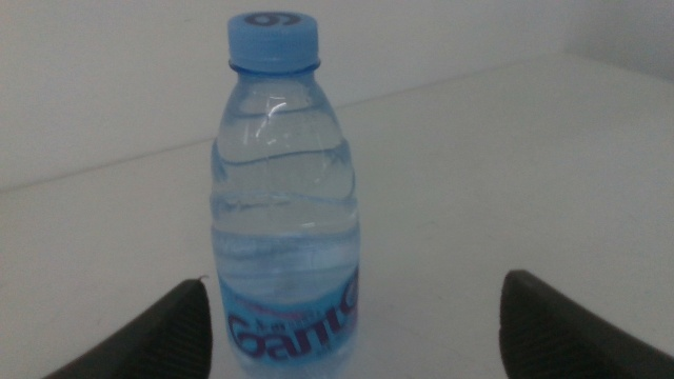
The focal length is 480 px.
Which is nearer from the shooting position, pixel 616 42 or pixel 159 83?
pixel 159 83

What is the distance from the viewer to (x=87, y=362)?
0.080 meters

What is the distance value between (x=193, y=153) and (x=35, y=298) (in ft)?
0.593

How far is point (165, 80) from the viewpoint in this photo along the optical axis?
0.405m

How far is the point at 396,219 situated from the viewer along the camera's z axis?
0.344 meters

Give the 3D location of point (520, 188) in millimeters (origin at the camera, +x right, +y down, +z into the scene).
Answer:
(145, 0, 379)

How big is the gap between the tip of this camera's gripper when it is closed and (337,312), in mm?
87

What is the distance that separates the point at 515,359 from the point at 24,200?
37.5 centimetres

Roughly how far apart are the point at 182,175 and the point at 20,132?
12.2 centimetres

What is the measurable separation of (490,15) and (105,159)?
0.448m

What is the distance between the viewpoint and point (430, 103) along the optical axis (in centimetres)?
52.1

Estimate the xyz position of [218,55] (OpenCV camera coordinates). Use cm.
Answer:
(-10.4, -11.7, 41.8)

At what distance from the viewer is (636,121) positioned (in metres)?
0.484

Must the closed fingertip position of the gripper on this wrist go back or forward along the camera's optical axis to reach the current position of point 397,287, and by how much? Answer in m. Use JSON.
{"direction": "forward", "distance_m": 0.167}

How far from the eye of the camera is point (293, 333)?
194 mm

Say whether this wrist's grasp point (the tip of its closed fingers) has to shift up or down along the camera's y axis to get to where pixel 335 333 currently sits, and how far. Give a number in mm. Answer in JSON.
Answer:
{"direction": "down", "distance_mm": 33}

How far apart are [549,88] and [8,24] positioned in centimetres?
52.5

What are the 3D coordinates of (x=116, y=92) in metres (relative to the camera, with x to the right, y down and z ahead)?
(-0.179, -0.079, 0.389)

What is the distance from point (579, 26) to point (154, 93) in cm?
57.8

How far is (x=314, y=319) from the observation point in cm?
19.5

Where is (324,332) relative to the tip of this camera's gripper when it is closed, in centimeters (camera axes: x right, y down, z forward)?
(-0.9, 3.0, 8.5)

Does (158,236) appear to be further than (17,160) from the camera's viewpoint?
No

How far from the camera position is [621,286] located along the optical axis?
0.287 meters

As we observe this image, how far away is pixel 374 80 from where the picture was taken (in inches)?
20.63

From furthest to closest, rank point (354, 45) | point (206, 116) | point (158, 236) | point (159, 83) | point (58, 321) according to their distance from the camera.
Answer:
point (354, 45) → point (206, 116) → point (159, 83) → point (158, 236) → point (58, 321)

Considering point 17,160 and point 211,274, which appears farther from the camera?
point 17,160

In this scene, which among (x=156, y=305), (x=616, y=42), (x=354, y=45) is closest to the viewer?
(x=156, y=305)
